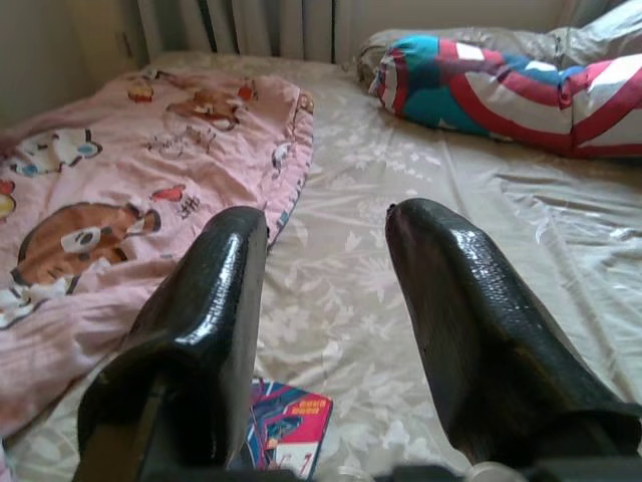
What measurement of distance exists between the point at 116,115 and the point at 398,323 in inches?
31.59

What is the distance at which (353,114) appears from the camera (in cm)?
104.8

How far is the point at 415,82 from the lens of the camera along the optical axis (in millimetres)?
960

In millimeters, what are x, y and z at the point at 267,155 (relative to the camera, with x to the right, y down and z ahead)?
(-106, -179, 845)

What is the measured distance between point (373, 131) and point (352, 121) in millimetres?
72

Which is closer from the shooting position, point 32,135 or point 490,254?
point 490,254

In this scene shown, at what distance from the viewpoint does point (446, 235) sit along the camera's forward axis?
73 millimetres

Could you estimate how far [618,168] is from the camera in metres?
0.879

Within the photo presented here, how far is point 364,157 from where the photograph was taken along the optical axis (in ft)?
2.914

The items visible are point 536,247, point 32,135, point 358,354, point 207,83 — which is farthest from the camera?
point 207,83

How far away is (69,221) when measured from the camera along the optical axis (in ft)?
2.110

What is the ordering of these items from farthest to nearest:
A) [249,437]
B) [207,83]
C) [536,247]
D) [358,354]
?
[207,83] > [536,247] > [358,354] > [249,437]

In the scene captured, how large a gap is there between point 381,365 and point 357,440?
9.9 cm

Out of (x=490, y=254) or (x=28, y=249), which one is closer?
(x=490, y=254)

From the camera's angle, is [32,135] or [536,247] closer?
[536,247]

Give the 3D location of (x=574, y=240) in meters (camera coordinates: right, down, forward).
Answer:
(0.451, -0.001, 0.700)

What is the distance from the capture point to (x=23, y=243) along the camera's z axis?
601mm

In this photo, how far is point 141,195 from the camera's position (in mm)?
706

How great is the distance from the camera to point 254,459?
0.403 metres

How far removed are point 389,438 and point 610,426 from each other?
0.417m

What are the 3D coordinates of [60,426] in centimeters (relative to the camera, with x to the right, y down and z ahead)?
(-26.8, 19.3, 42.2)

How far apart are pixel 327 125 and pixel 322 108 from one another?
93 mm

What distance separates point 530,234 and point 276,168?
1.597 ft
